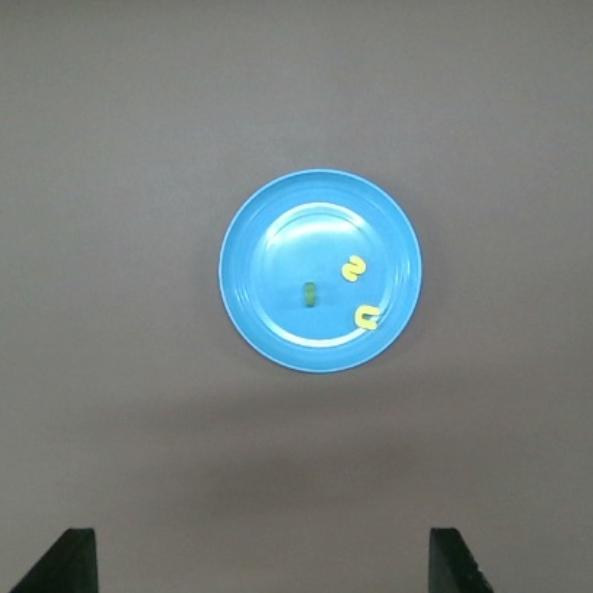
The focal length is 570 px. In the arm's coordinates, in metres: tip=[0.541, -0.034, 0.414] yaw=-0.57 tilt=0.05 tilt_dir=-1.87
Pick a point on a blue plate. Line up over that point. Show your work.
Blue plate: at (319, 262)
Where the gripper would land: (285, 332)
Error right in the picture ≈ 0.037 m
Error up in the picture ≈ 0.070 m
Picture right, in the arm's axes = (cos(yaw), sin(yaw)) = (cos(-0.57), sin(-0.57)) = (0.842, -0.540)
Picture up, in the arm's axes = (-sin(yaw), cos(yaw)) = (0.540, 0.842)
Move = error right * picture right + error up * picture up = 0.037 * (0.842, -0.540) + 0.070 * (0.540, 0.842) = (0.069, 0.039) m
Target = tip + move = (0.541, -0.034) + (0.069, 0.039) = (0.610, 0.005) m
Distance to move = sqrt(0.069^2 + 0.039^2) = 0.079 m
Lined up to begin with (within 0.02 m)? 0.079 >= 0.02, so no
